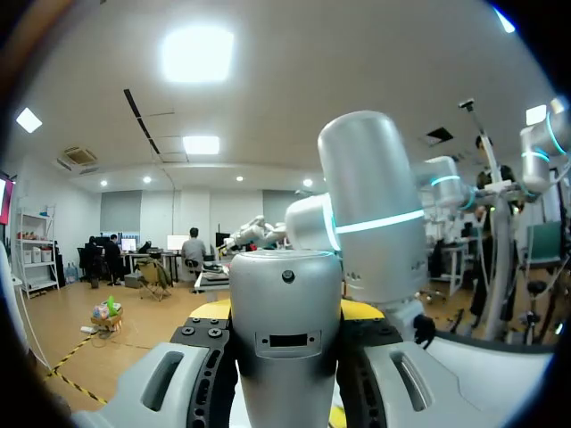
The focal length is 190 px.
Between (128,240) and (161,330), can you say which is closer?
(161,330)

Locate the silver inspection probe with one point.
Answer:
(286, 358)

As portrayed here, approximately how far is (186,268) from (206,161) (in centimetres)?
232.0

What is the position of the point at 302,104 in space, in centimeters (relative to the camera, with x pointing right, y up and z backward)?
(14.8, 144.6, -203.8)

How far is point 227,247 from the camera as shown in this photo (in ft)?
5.065

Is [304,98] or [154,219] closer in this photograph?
[304,98]

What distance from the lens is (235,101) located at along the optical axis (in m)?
1.855

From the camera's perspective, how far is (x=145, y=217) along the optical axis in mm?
4024

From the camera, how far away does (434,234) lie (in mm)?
3024

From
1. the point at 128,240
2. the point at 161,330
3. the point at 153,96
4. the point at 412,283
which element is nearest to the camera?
the point at 412,283

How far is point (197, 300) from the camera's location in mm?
2815

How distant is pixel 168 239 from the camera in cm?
375.8

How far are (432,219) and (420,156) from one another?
1411mm

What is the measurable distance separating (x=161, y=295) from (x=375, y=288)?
12.646 ft

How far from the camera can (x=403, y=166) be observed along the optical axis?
5.89 inches

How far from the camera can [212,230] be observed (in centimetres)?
456.8

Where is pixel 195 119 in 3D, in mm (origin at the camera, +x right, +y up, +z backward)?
(-1269, 1357, -2053)

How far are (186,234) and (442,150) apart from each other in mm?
6270
